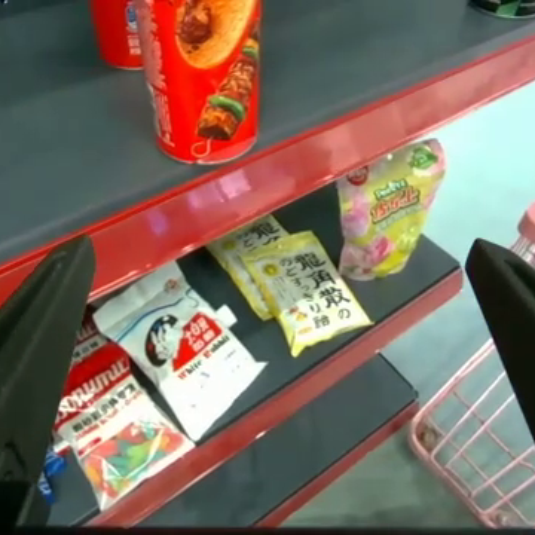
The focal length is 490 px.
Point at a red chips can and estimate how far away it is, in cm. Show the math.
Pixel: (204, 75)
Edges: (147, 82), (259, 82)
Apparent span = 259 - 147 = 112 px
True span ≈ 6.2 cm
Depth = focal length · true span / apparent span = 490 · 6.2 / 112 = 27.1 cm
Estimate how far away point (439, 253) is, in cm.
80.8
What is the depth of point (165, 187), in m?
0.286
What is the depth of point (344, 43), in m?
0.404
